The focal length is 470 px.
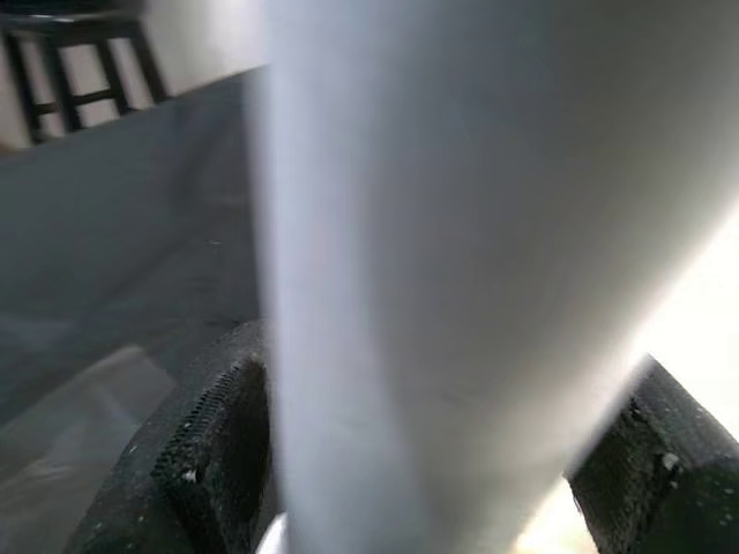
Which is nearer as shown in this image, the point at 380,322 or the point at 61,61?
the point at 380,322

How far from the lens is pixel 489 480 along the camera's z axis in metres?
0.065

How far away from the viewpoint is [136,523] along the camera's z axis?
0.056 m

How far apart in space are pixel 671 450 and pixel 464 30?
58 millimetres

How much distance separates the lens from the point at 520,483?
2.64 inches

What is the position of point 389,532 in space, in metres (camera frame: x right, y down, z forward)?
(0.003, 0.037, 0.066)

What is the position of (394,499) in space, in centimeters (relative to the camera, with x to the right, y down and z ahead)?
(0.3, 3.1, 6.4)

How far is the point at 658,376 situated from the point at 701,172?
0.033 meters

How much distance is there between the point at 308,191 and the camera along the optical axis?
0.060 metres

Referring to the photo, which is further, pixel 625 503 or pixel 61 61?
pixel 61 61

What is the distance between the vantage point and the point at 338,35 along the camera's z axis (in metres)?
0.050

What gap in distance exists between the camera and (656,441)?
0.206 ft

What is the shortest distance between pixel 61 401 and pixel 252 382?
144 mm

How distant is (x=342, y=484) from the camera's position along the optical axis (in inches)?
2.65

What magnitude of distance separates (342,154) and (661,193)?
36 mm

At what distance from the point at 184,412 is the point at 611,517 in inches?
2.59

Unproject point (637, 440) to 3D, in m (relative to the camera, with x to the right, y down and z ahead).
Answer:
(0.038, 0.024, 0.065)

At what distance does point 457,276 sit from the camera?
5.8 centimetres

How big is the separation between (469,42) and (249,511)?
0.236 ft

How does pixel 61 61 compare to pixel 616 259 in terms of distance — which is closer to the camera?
pixel 616 259

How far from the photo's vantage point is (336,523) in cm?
7.0
